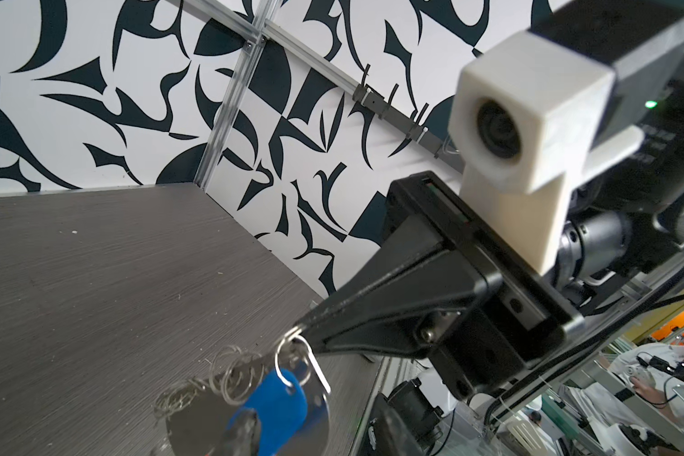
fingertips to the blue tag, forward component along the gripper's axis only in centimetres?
1.9 centimeters.

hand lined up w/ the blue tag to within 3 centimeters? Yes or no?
Yes

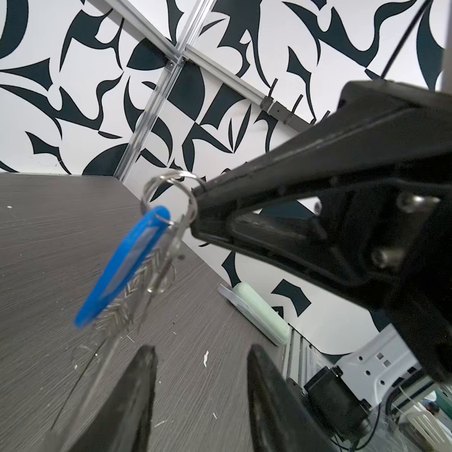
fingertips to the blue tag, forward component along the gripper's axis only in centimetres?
1.5 centimeters.

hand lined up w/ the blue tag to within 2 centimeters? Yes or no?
No

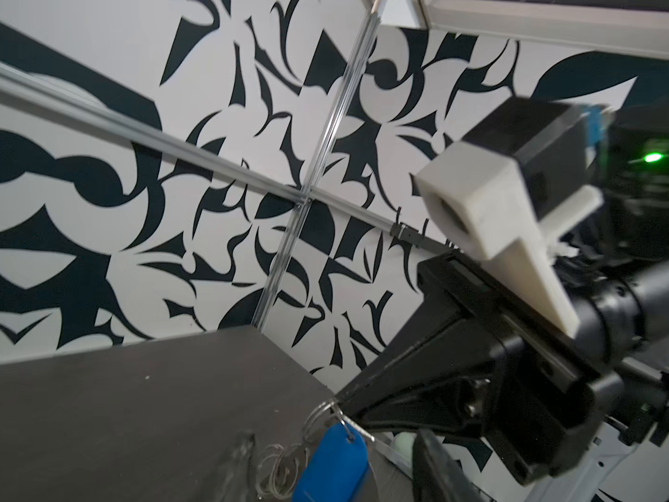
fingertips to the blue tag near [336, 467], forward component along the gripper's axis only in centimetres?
1.9 centimeters.

